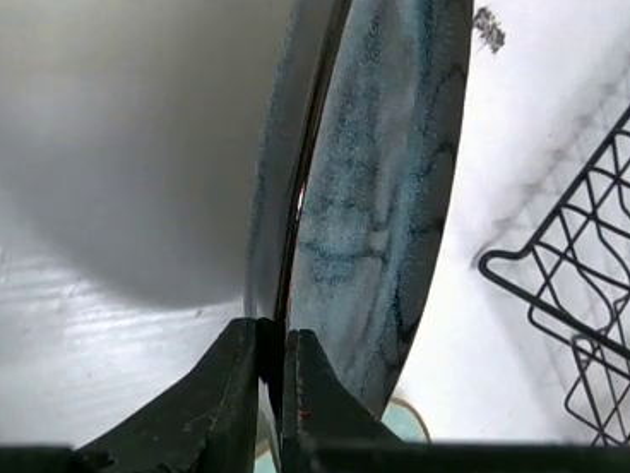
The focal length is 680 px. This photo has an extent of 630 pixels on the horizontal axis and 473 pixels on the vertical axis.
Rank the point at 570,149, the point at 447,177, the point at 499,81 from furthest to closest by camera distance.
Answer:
1. the point at 570,149
2. the point at 499,81
3. the point at 447,177

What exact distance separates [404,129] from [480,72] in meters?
0.116

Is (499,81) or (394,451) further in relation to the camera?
(499,81)

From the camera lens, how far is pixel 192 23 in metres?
0.209

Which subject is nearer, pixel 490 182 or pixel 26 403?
pixel 26 403

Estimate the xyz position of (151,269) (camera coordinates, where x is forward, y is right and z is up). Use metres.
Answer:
(0.232, -0.057, -0.012)

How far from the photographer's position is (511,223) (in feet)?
1.254

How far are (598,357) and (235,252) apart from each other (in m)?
0.397

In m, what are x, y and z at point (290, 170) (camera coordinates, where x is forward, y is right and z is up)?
(0.120, -0.004, 0.012)

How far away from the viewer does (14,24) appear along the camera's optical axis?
17.5 centimetres

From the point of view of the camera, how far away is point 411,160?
226mm

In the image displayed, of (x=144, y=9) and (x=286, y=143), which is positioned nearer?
(x=286, y=143)

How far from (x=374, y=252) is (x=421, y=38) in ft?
0.221

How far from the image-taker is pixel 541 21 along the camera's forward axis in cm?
33.3

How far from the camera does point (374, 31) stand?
17.9cm

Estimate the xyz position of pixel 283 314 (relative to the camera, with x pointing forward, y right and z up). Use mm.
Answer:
(127, -6, -15)

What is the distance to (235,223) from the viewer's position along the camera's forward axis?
249 millimetres

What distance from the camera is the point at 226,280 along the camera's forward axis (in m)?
0.257

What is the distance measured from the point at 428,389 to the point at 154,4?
274 millimetres

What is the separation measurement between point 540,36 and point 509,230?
107 millimetres

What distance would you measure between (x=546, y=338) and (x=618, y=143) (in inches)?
5.59

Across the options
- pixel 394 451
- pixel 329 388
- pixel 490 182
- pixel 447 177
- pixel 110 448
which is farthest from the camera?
pixel 490 182

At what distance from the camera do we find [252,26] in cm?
22.4
